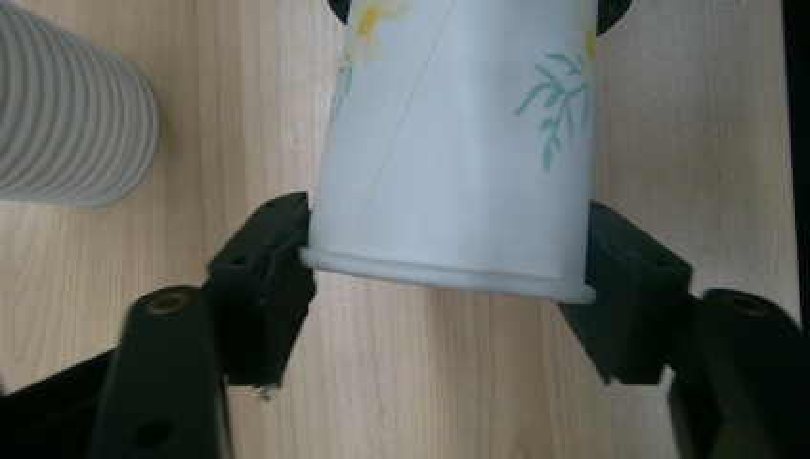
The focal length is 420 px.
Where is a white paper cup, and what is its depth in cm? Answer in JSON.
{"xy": [453, 182], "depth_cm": 7.0}
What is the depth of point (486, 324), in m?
0.16
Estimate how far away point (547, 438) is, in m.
0.16
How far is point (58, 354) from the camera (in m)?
0.19
